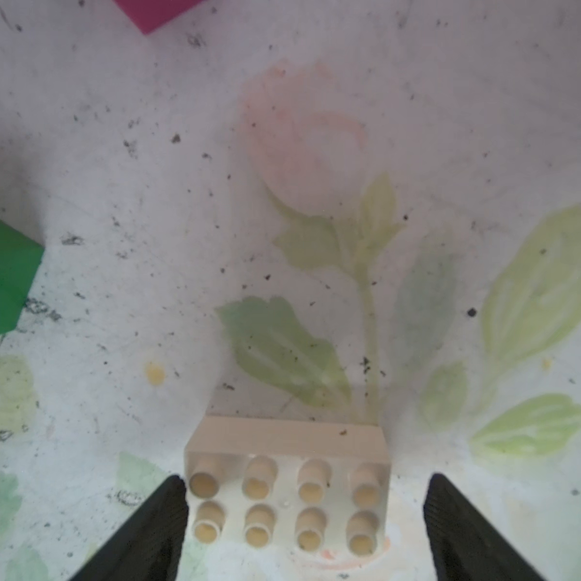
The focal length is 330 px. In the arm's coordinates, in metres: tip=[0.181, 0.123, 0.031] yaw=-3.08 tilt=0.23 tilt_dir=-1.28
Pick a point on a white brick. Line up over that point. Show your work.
White brick: at (287, 437)
Where the gripper would land: (307, 487)
Offset right in the picture ≈ -0.007 m
Offset up in the picture ≈ 0.007 m
Picture right, in the arm's axes = (cos(yaw), sin(yaw)) = (cos(-3.08), sin(-3.08)) = (-0.998, -0.062)
Picture up, in the arm's axes = (-sin(yaw), cos(yaw)) = (0.062, -0.998)
Move = offset right × picture right + offset up × picture up = -0.007 × (-0.998, -0.062) + 0.007 × (0.062, -0.998) = (0.007, -0.007) m
Target = tip + move = (0.181, 0.123) + (0.007, -0.007) = (0.188, 0.116) m
Distance to move = √(0.007² + (-0.007)²) = 0.010 m
Lined up before moving (within 0.02 m)? 0.010 < 0.02, so yes
